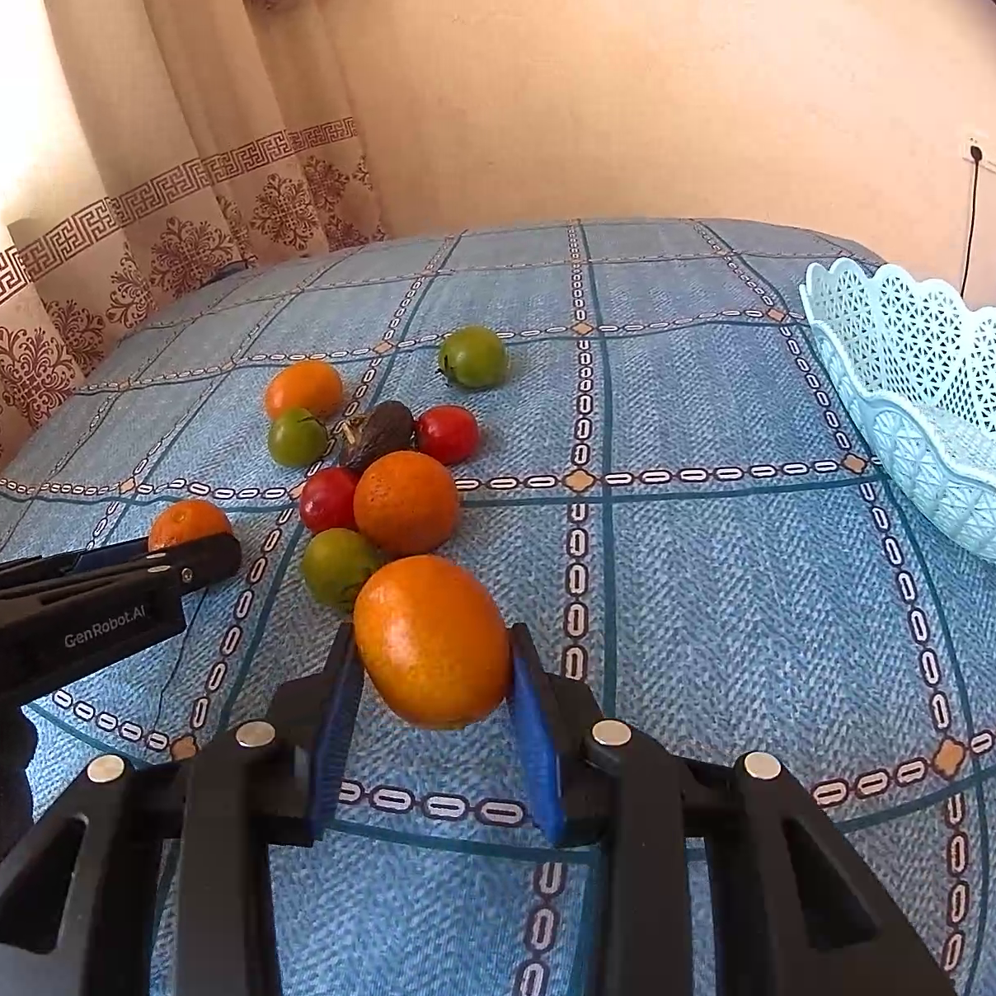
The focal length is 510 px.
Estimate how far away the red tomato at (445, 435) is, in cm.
21.9
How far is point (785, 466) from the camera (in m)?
0.17
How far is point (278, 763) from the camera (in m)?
0.07
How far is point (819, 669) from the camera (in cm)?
11.5
